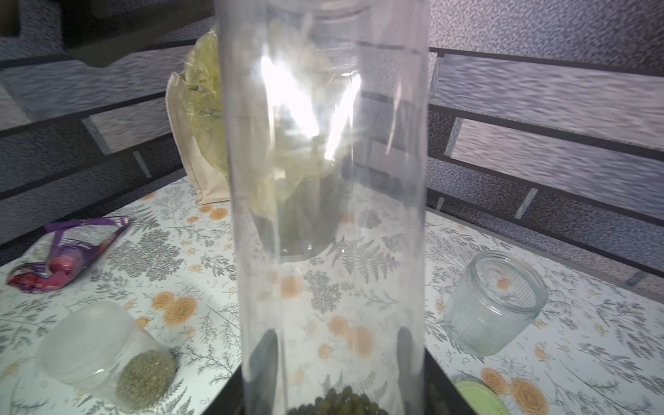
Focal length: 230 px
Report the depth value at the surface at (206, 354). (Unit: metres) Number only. 0.331
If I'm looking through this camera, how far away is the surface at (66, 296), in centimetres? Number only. 39.0
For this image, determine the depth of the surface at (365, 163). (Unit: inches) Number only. 2.4
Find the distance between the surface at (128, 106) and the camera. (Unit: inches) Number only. 20.9
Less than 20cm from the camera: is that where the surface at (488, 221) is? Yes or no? No.
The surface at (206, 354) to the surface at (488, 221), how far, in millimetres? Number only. 599
